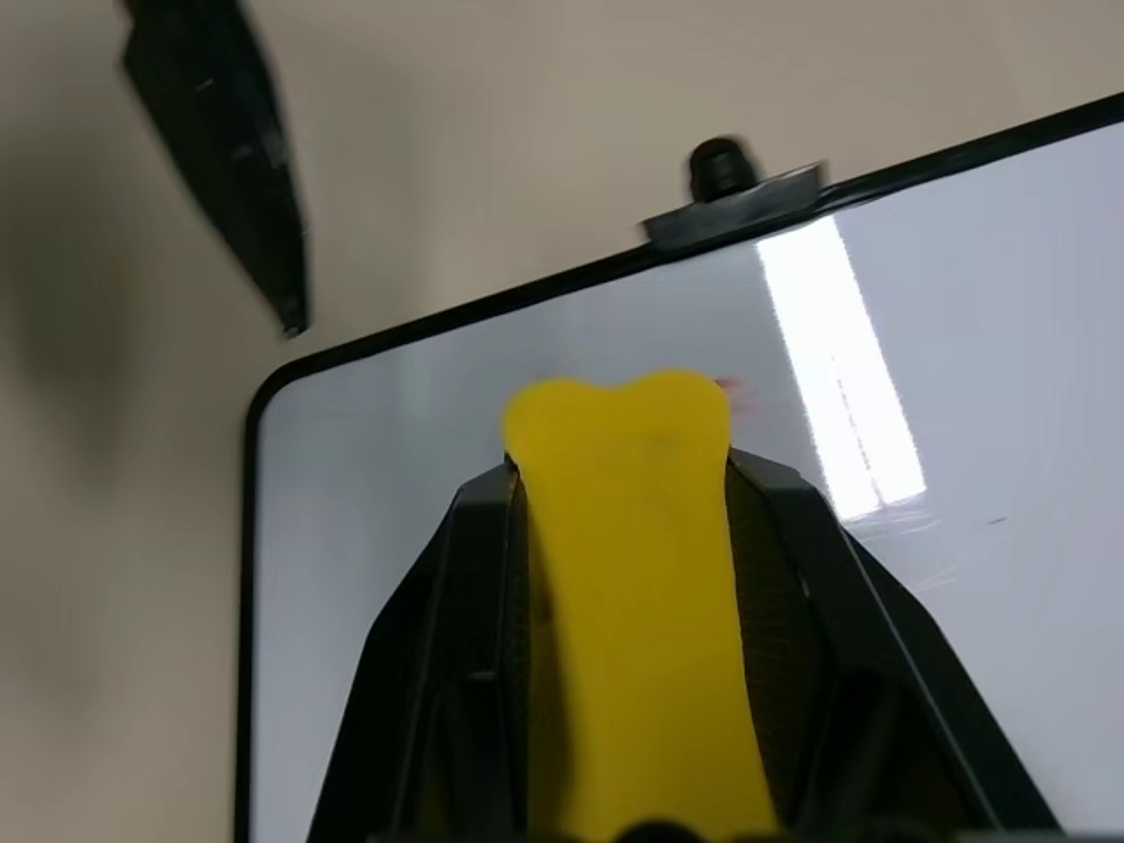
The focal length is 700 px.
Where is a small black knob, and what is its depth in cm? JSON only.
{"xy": [719, 167], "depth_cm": 12.7}
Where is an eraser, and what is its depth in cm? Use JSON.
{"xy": [636, 582], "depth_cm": 9.0}
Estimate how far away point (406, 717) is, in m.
0.060
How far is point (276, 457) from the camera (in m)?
0.147
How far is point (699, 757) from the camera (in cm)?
8.3
